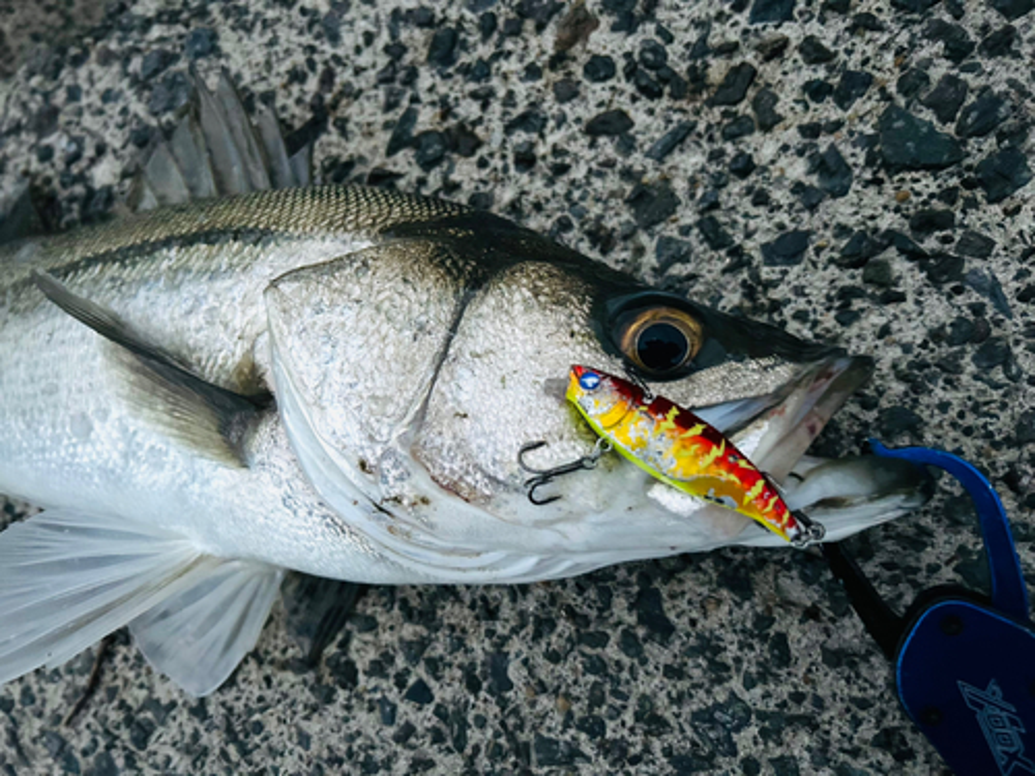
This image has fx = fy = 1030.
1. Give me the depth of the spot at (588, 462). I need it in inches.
9.2 inches.
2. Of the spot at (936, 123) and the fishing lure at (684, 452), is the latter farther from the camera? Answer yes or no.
No.
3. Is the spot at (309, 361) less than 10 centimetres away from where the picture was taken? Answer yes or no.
No.
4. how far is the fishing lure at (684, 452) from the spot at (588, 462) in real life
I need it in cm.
2.3 centimetres.
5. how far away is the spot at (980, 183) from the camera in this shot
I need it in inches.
12.1 inches.
